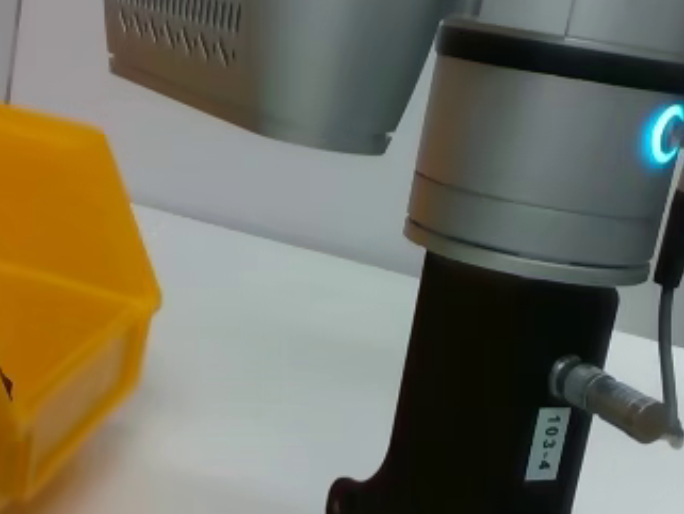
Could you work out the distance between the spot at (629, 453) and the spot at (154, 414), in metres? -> 0.228m or so.
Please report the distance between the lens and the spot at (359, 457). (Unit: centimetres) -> It's about 54.8cm away.
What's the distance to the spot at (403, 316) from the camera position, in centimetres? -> Roughly 73.7cm.
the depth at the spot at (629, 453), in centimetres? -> The camera is 61.6cm from the spot at (629, 453).
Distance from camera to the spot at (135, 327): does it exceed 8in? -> Yes.
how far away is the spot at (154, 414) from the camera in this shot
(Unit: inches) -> Close to 21.5in.
